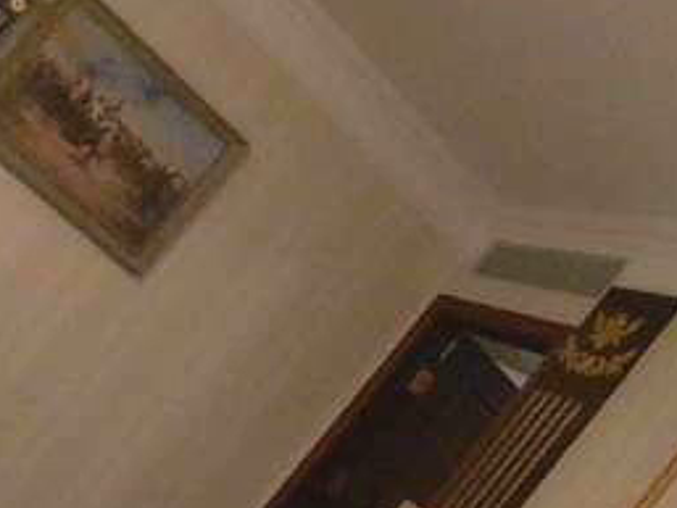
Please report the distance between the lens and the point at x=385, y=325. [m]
Estimated at 3.88 m.
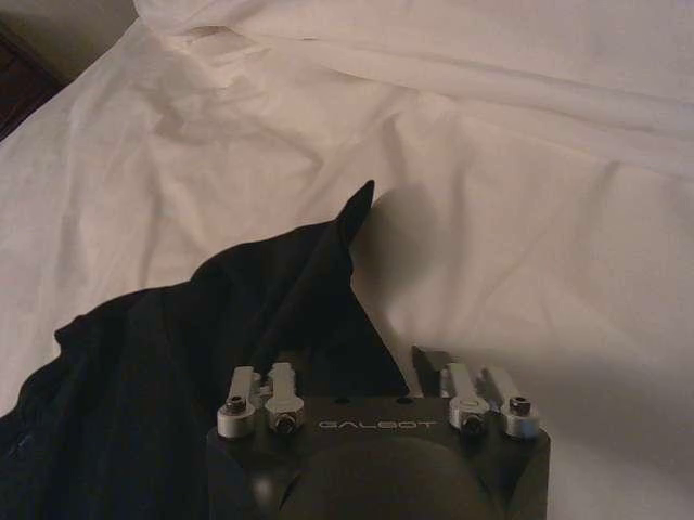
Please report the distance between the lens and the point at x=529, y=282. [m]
Estimated at 0.20 m.
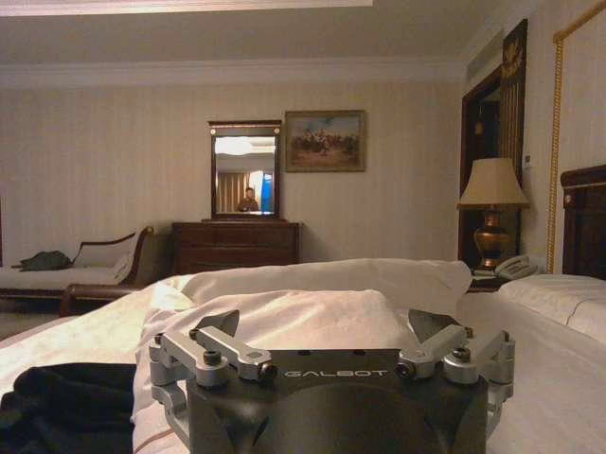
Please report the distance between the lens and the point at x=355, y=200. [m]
Estimated at 3.62 m.
